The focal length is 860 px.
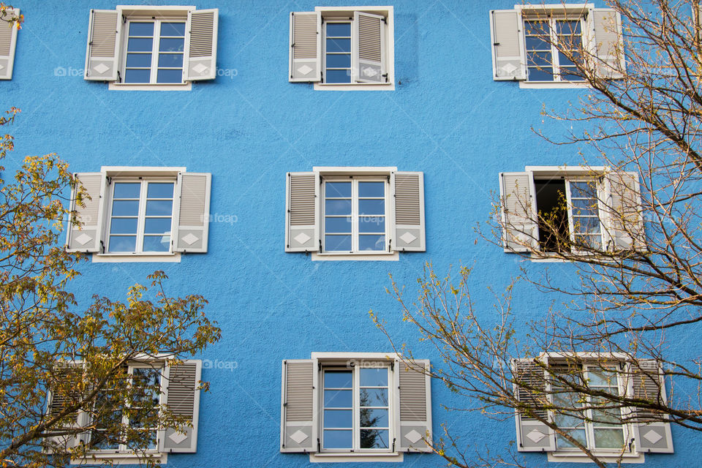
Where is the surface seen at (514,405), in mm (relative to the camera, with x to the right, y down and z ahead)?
(1504, 1579, 7941)

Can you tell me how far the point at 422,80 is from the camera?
504 inches

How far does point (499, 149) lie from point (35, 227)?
258 inches

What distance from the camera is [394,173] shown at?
478 inches

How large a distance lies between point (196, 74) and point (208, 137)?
3.29 ft

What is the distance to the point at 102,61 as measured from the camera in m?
12.8

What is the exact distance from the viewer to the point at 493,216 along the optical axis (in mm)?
12047

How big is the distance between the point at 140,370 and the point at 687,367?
718cm

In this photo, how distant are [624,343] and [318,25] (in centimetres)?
637

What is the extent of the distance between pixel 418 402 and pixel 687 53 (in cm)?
561

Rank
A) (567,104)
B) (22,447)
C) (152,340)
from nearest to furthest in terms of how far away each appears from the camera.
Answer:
(152,340)
(22,447)
(567,104)

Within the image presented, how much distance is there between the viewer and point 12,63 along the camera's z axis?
41.9ft

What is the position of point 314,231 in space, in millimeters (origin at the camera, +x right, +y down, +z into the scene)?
(-507, -35, 11844)

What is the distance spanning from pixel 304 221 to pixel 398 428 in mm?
3087

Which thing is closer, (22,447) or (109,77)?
(22,447)

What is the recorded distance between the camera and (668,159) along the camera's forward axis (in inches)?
483

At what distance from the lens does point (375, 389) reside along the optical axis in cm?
1127

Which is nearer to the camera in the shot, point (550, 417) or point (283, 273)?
point (550, 417)

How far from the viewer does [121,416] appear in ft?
29.6

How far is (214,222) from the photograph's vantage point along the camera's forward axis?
11.9 m

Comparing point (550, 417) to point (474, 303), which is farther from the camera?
point (474, 303)

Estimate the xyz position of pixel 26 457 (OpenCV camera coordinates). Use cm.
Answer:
(-315, 217, 838)

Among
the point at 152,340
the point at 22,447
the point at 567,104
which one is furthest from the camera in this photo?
the point at 567,104
